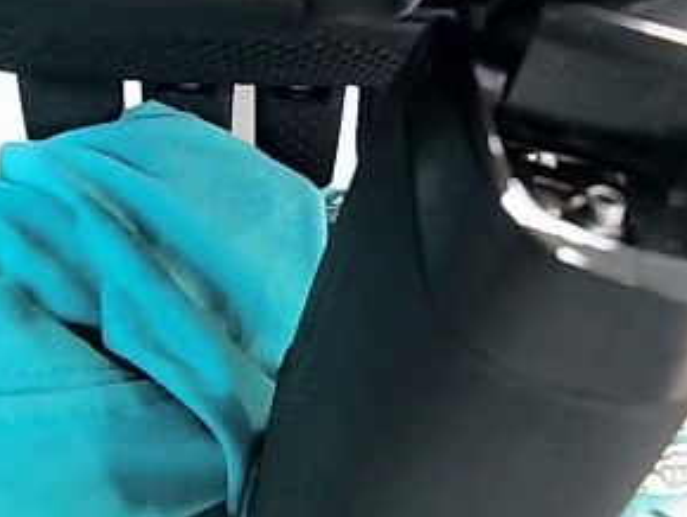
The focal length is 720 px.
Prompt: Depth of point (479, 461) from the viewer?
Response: about 7.5 cm

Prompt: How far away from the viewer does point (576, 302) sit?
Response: about 6.3 cm

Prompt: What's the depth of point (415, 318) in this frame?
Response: about 6.8 cm

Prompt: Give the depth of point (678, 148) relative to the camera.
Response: about 7.2 cm

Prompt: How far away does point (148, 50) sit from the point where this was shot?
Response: about 7.3 cm

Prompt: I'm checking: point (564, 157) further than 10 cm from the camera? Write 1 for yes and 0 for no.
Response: 0

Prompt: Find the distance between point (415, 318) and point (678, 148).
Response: about 3.0 cm

